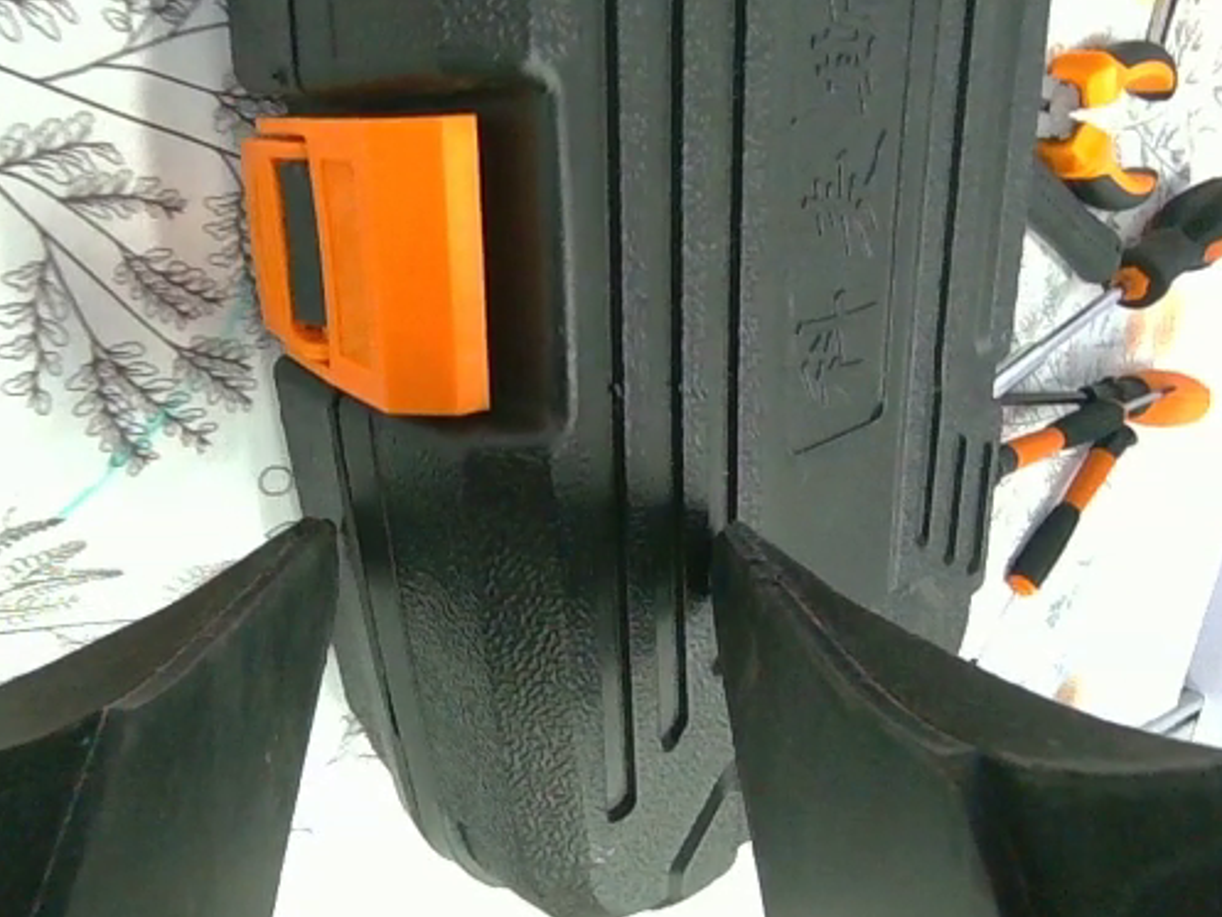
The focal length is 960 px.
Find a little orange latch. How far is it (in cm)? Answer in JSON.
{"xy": [365, 205], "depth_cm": 11.1}
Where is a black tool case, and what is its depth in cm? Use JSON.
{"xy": [741, 50], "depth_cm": 12.5}
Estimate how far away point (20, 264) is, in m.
0.136
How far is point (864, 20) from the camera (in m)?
0.141
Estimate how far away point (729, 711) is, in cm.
14.3
